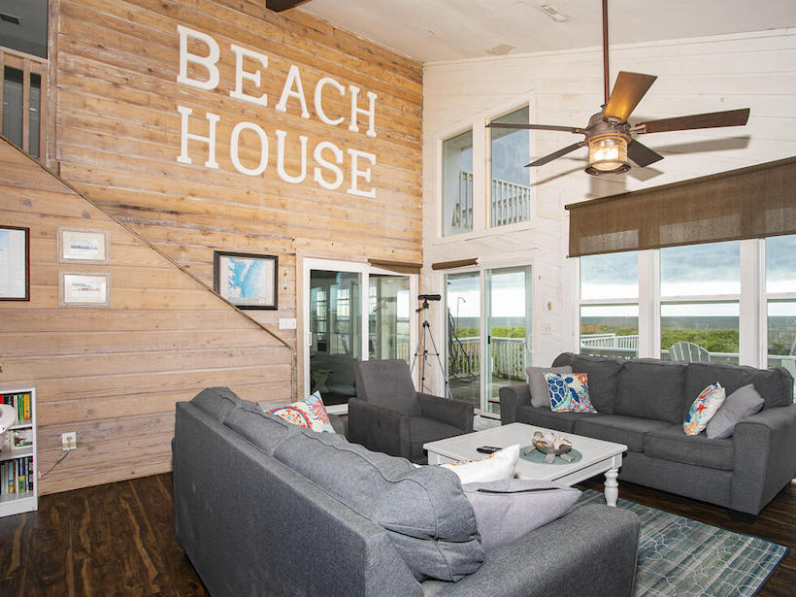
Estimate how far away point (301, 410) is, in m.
2.656
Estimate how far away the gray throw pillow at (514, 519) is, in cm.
138.1
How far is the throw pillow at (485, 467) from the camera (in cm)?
154.0
